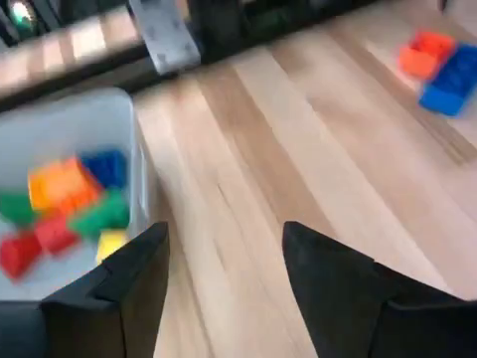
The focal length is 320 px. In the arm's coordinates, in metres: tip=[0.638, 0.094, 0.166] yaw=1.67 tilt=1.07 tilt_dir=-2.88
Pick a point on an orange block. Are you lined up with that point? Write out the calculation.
Orange block: at (425, 54)
Where the gripper would land if it went straight down: (272, 340)
Error right in the image ~ 0.175 m
Error up in the image ~ 0.216 m
Image right, in the arm's axes = (cos(yaw), sin(yaw)) = (cos(1.67), sin(1.67)) = (-0.099, 0.995)
Image up, in the arm's axes = (-sin(yaw), cos(yaw)) = (-0.995, -0.099)
Move = error right * image right + error up * image up = 0.175 * (-0.099, 0.995) + 0.216 * (-0.995, -0.099) = (-0.232, 0.153) m
Goal = tip + move = (0.638, 0.094) + (-0.232, 0.153) = (0.406, 0.247) m
Distance to move = sqrt((-0.232)**2 + 0.153**2) = 0.278 m
Lined up (within 0.02 m)? 0.278 >= 0.02, so no
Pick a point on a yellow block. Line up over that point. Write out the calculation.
Yellow block: at (114, 239)
Where the gripper would land if it went straight down: (272, 340)
Error right in the image ~ -0.077 m
Error up in the image ~ 0.043 m
Image right, in the arm's axes = (cos(yaw), sin(yaw)) = (cos(1.67), sin(1.67)) = (-0.099, 0.995)
Image up, in the arm's axes = (-sin(yaw), cos(yaw)) = (-0.995, -0.099)
Move = error right * image right + error up * image up = -0.077 * (-0.099, 0.995) + 0.043 * (-0.995, -0.099) = (-0.035, -0.081) m
Goal = tip + move = (0.638, 0.094) + (-0.035, -0.081) = (0.603, 0.013) m
Distance to move = sqrt((-0.035)**2 + (-0.081)**2) = 0.088 m
Lined up before moving (within 0.02 m)? 0.088 >= 0.02, so no
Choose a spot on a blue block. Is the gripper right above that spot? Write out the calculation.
Blue block: at (447, 92)
Where the gripper would land if it went straight down: (272, 340)
Error right in the image ~ 0.171 m
Error up in the image ~ 0.166 m
Image right, in the arm's axes = (cos(yaw), sin(yaw)) = (cos(1.67), sin(1.67)) = (-0.099, 0.995)
Image up, in the arm's axes = (-sin(yaw), cos(yaw)) = (-0.995, -0.099)
Move = error right * image right + error up * image up = 0.171 * (-0.099, 0.995) + 0.166 * (-0.995, -0.099) = (-0.182, 0.154) m
Goal = tip + move = (0.638, 0.094) + (-0.182, 0.154) = (0.456, 0.248) m
Distance to move = sqrt((-0.182)**2 + 0.154**2) = 0.238 m
Lined up (within 0.02 m)? 0.238 >= 0.02, so no
